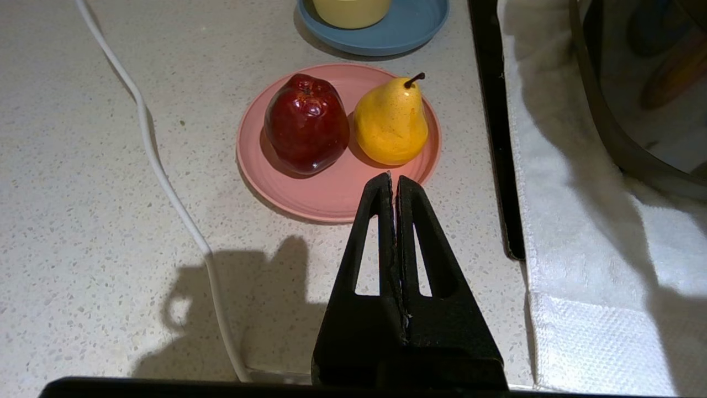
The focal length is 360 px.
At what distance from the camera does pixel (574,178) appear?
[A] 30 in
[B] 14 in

[B]

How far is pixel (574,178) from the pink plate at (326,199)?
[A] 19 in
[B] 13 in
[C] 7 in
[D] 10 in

[D]

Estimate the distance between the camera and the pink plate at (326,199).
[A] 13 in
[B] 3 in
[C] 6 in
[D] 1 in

[A]

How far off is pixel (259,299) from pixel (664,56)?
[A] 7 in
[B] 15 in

[B]

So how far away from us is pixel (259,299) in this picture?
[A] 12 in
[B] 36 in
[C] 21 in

[A]

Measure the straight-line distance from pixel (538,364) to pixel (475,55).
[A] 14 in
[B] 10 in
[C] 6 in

[A]

